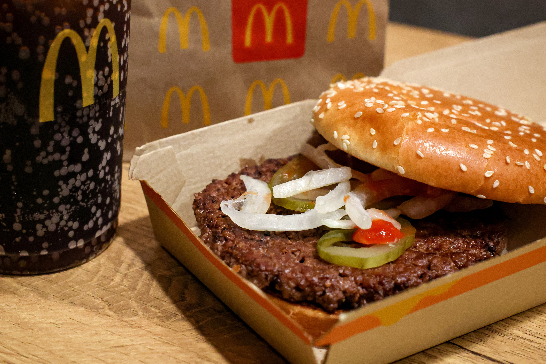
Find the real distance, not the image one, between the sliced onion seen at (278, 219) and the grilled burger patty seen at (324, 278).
0.030 m
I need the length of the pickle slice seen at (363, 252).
0.031 m
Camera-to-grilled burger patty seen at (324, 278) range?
0.236 m
